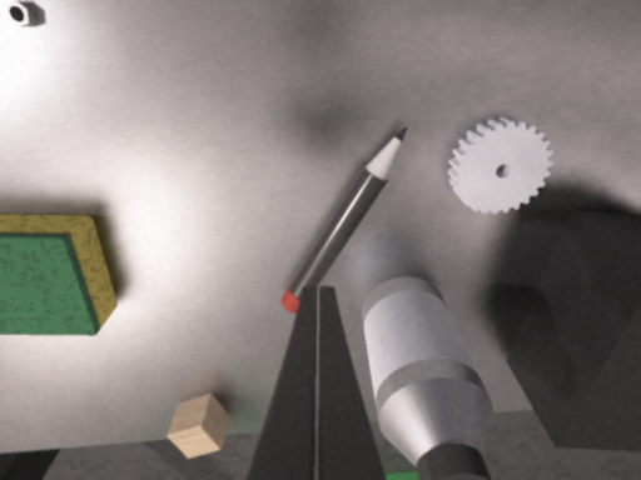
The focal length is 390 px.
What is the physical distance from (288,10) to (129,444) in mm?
1986

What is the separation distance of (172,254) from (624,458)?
91.74 inches

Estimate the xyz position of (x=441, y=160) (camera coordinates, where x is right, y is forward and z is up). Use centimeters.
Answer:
(6.8, 21.8, 4.5)

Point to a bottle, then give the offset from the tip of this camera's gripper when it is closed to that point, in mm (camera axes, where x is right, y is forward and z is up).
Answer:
[426,381], offset (51, 30, -47)

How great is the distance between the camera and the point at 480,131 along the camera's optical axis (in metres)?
0.20

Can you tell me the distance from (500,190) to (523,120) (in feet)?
0.13

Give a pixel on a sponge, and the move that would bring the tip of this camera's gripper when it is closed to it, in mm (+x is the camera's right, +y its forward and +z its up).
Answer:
(53,276), offset (-150, 67, -1)

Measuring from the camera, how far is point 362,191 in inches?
8.27

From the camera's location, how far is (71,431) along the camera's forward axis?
32.9 centimetres

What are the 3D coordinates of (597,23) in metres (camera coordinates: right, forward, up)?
(0.133, 0.186, 0.105)

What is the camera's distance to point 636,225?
218 mm

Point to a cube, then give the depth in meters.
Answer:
(199, 426), 0.281 meters

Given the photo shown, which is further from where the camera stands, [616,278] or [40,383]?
[40,383]

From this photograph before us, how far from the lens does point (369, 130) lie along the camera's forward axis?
0.21m

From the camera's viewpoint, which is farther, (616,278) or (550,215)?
(550,215)

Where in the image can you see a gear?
(496, 150)

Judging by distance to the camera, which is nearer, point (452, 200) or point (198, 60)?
point (198, 60)

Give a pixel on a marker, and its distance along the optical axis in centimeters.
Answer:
(343,223), 21.9 centimeters

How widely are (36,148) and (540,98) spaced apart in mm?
273

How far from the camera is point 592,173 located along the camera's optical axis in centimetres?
22.2

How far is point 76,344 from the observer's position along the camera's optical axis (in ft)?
0.92

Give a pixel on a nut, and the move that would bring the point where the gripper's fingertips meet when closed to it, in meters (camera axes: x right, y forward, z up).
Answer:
(14, 16), offset (-0.143, 0.030, 0.124)

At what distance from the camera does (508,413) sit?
1603mm
